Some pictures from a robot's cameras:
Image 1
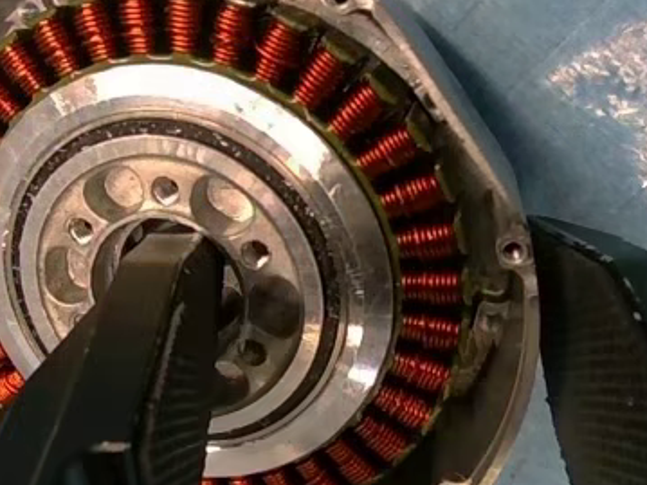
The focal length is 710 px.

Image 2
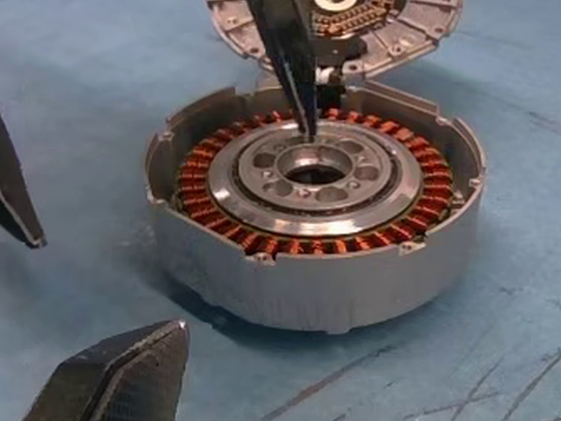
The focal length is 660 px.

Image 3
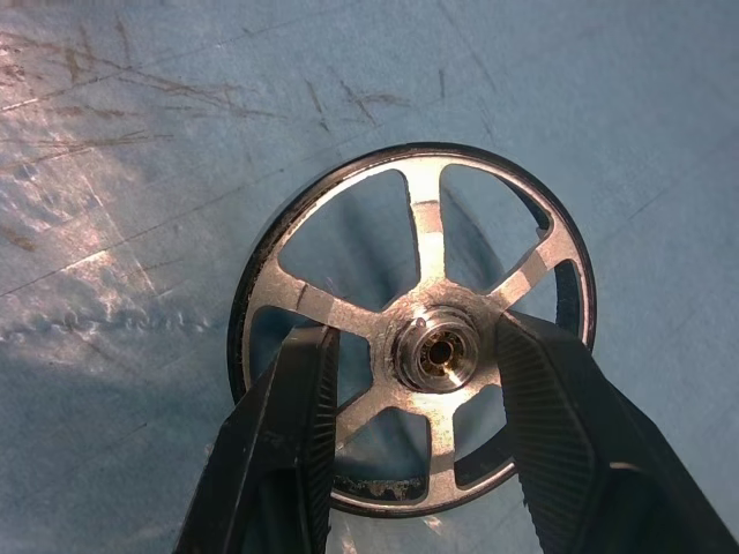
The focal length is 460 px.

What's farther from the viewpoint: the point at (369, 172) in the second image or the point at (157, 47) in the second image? The point at (157, 47) in the second image.
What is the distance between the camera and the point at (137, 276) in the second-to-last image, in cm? Approximately 19.7 centimeters.
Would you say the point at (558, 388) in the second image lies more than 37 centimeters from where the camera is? No.
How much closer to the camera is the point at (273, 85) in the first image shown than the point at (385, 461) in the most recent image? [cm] 2.6 centimeters.
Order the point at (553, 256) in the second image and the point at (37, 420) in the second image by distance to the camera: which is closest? The point at (37, 420) in the second image.
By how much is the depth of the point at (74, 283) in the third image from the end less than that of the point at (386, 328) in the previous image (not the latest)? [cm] 7.3 centimeters.
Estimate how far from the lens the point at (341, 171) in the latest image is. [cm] Approximately 8.5 centimeters.
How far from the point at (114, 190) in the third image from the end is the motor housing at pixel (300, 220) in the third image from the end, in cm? Approximately 2.7 centimeters.
